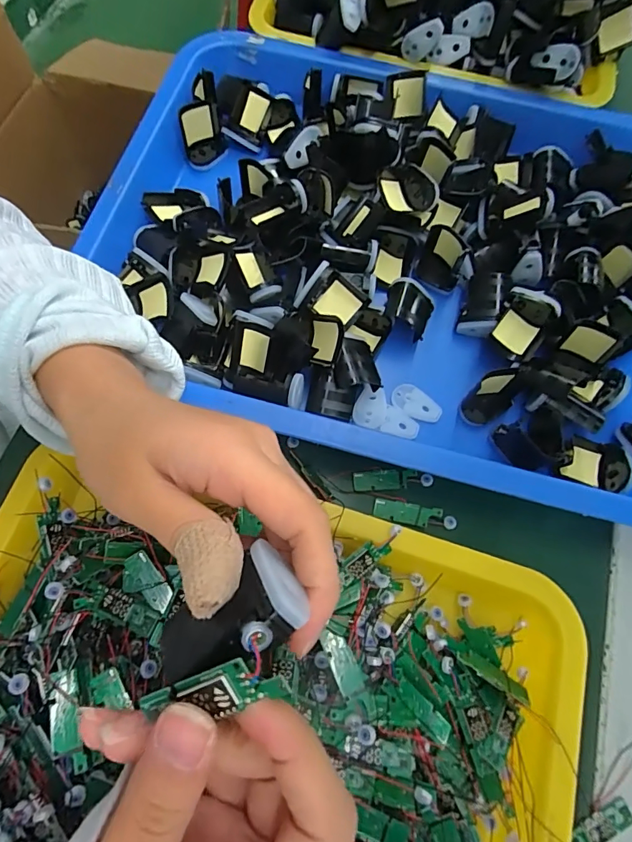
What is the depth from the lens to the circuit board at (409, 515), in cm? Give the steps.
Opposite edges: (372, 507), (457, 524)
Real size across the line of sight ≈ 5.6 cm
Apparent size = √((457 − 372)² + (524 − 507)²) = 87 px
Focal length ≈ 440 px
Depth = focal length × real size / apparent size = 440 × 5.6 / 87 = 28.3 cm
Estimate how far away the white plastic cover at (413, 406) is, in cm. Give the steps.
Opposite edges: (395, 388), (437, 421)
Real size across the line of sight ≈ 3.7 cm
Apparent size = √((437 − 395)² + (421 − 388)²) = 53 px
Depth = focal length × real size / apparent size = 440 × 3.7 / 53 = 30.7 cm
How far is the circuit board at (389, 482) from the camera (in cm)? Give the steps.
Opposite edges: (352, 481), (418, 479)
Real size across the line of sight ≈ 4.4 cm
Apparent size = √((418 − 352)² + (481 − 479)²) = 66 px
Depth = focal length × real size / apparent size = 440 × 4.4 / 66 = 29.3 cm
